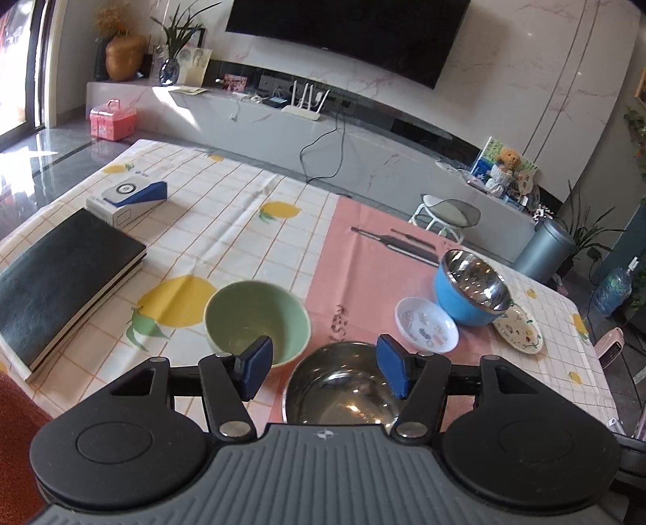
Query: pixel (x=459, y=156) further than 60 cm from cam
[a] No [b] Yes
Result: b
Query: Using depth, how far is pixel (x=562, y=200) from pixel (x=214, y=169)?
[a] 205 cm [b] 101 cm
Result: a
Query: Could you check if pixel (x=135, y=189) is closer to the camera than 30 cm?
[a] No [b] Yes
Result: a
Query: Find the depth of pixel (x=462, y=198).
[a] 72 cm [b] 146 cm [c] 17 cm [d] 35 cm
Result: b
